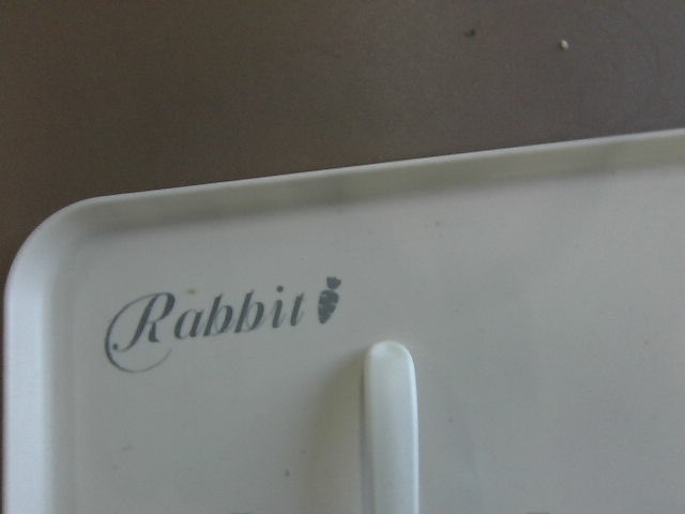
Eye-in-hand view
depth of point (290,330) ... 0.180 m.
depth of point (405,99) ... 0.196 m.
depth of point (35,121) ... 0.199 m.
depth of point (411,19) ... 0.202 m.
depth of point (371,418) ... 0.174 m.
